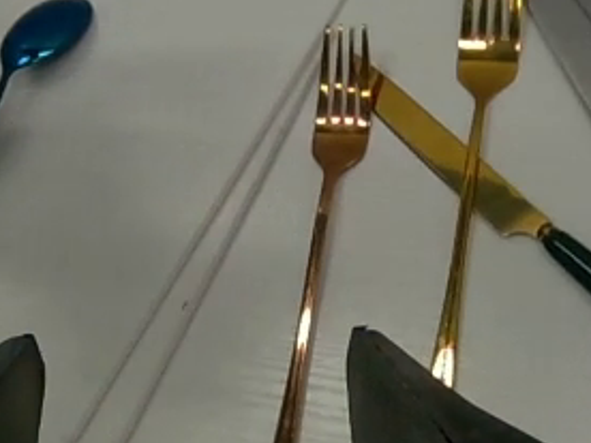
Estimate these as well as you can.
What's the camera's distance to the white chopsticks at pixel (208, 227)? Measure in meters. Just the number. 0.361
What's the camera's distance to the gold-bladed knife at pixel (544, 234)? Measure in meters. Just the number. 0.312
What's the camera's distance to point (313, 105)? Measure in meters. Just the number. 0.365
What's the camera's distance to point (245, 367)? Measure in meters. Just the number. 0.334
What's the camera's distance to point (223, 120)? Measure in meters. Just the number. 0.377
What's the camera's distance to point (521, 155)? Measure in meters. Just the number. 0.329
